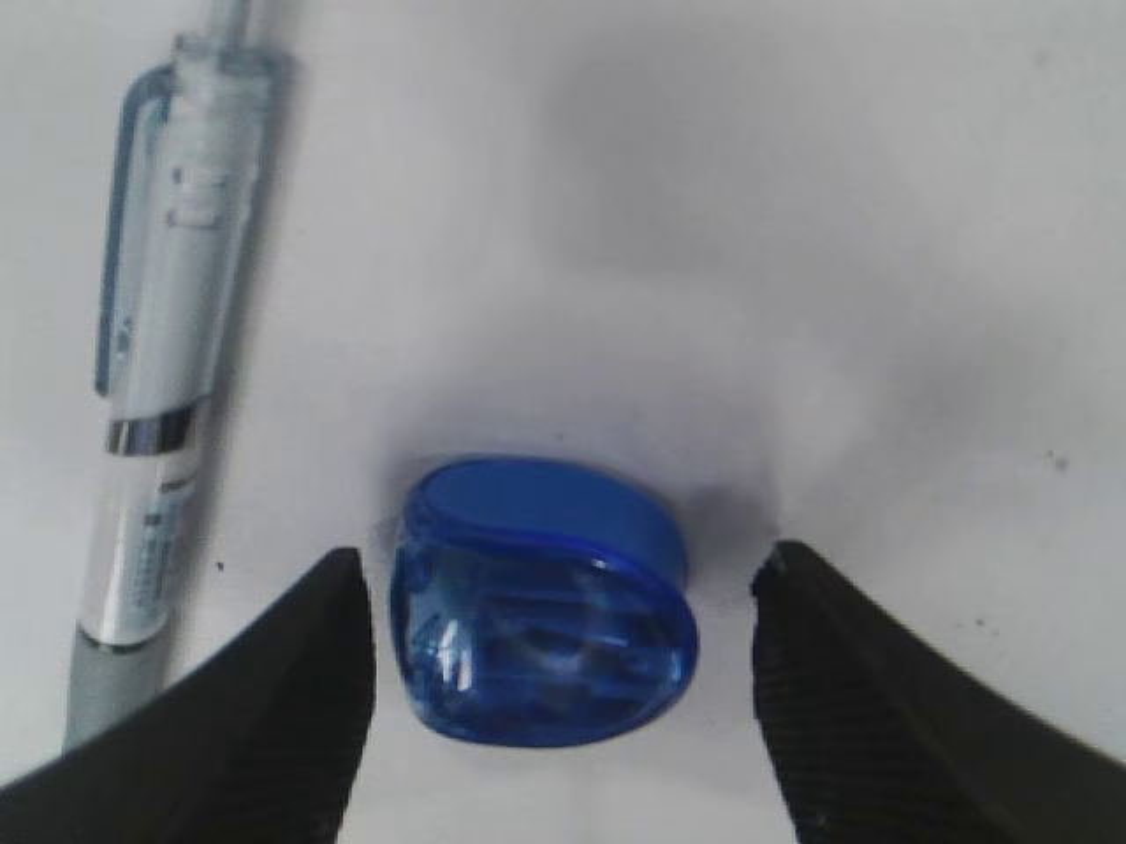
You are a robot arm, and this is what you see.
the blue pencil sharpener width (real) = 0.038 meters.
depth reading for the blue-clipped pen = 0.108 meters.
